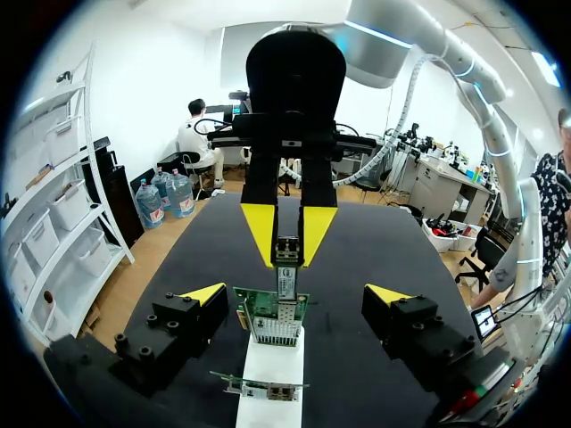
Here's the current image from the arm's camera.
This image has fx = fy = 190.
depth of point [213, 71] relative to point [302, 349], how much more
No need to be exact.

roughly 1.9 meters

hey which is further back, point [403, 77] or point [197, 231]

point [403, 77]

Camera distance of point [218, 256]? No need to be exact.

roughly 0.4 meters

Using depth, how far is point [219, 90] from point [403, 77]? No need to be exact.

roughly 3.0 meters

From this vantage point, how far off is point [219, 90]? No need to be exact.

roughly 2.4 meters

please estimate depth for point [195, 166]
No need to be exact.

roughly 1.8 meters

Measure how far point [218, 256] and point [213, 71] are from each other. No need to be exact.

roughly 3.3 meters

